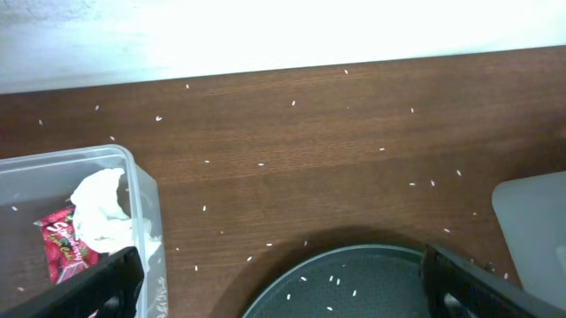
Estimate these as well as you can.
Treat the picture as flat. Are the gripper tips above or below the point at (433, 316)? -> In the picture, the gripper tips are above the point at (433, 316).
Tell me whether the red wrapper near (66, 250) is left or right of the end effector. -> Left!
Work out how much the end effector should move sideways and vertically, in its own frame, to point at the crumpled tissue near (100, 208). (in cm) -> It's 19.1 cm left and 10.5 cm down in the gripper's frame.
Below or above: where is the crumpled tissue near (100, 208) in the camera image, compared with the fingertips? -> The crumpled tissue near (100, 208) appears above the fingertips in the camera image.
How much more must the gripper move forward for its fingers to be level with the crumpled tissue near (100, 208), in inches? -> About 6.8 in, forward only.
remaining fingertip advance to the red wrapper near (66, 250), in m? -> Estimated 0.169 m.
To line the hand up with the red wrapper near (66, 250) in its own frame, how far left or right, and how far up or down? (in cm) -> The sideways and vertical offset from the gripper's axis to the red wrapper near (66, 250) is 24.2 cm left and 15.9 cm down.
